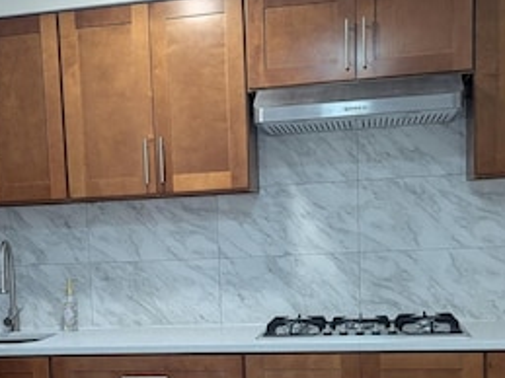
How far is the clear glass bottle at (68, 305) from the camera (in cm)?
353.1
